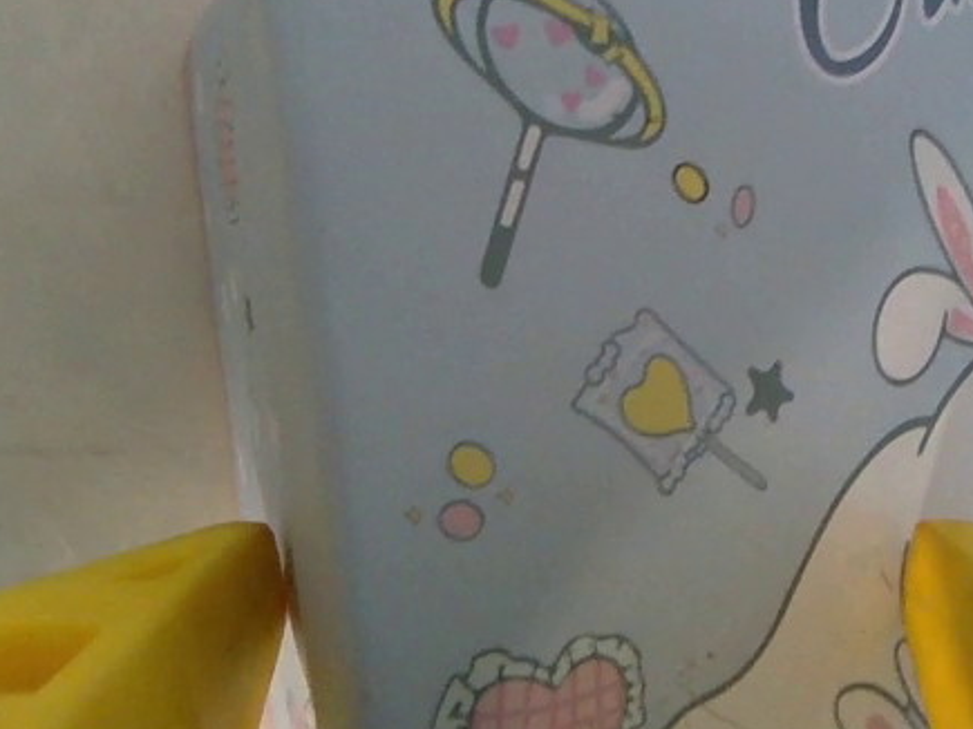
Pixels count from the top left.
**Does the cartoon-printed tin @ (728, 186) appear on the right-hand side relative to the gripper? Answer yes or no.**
yes

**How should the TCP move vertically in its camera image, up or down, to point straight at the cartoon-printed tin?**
up

